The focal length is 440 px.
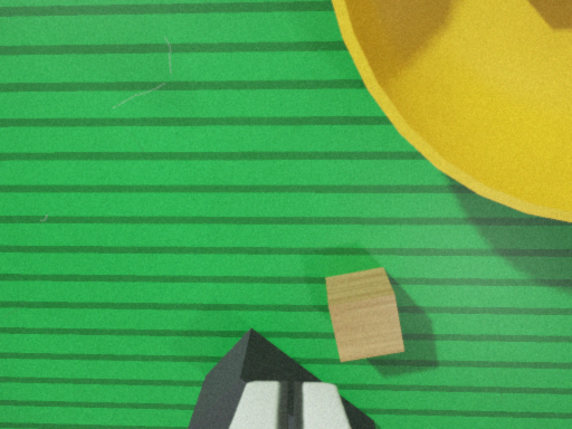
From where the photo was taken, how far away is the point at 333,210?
0.185m

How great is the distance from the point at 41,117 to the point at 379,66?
0.137 metres

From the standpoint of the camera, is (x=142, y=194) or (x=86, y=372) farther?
(x=86, y=372)

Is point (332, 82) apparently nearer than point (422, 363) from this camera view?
Yes

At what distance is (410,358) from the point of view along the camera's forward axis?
0.205 metres

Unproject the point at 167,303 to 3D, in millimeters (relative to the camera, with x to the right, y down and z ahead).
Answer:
(-55, 41, 202)

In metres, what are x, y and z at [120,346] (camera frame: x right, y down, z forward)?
(-0.079, 0.063, 0.210)

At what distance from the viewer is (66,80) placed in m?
0.175

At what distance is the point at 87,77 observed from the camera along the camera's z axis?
0.571 ft

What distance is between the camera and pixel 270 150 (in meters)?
0.179

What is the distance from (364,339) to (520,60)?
120mm

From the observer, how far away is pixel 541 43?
0.159m

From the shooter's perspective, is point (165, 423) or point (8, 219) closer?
point (8, 219)

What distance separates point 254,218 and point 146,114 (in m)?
0.061

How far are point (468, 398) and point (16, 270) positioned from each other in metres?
0.220

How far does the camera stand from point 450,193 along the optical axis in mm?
181

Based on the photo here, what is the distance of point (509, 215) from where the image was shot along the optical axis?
18.3cm
